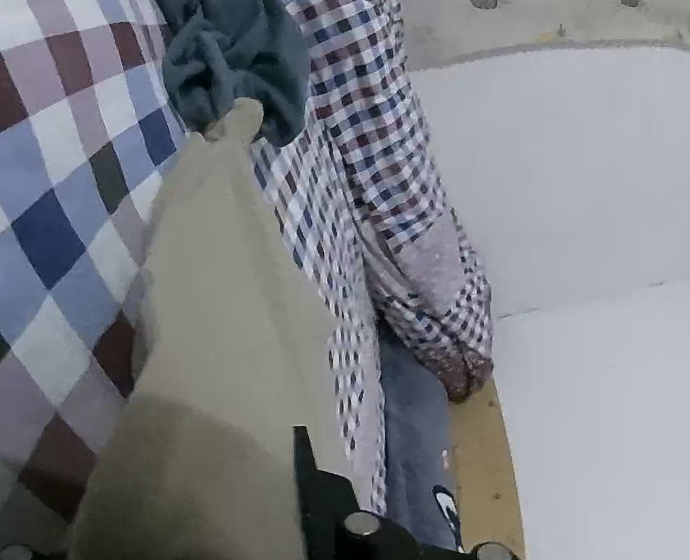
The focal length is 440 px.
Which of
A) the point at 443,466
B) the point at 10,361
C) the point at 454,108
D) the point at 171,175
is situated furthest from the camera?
the point at 454,108

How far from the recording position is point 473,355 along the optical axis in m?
1.280

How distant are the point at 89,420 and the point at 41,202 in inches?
2.76

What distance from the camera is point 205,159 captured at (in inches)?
9.03

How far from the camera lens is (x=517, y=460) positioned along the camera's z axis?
1.291m

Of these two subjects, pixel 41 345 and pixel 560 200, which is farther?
pixel 560 200

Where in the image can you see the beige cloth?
(216, 333)

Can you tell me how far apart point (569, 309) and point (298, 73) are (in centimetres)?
179.1

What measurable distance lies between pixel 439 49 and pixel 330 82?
24.32 inches

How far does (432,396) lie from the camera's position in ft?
4.096

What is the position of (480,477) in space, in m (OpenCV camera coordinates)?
(0.454, 0.594, 1.222)

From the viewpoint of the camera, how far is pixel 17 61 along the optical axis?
0.094 meters

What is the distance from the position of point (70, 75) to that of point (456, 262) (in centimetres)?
112.0

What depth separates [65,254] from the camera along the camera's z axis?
0.115 meters

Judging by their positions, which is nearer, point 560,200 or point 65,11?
point 65,11

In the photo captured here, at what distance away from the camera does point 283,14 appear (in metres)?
0.326

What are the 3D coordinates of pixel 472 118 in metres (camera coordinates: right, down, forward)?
(0.439, -0.534, 1.330)

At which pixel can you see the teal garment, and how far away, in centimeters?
(208, 15), 28.1 centimeters

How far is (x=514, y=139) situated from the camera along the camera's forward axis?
1.369 m
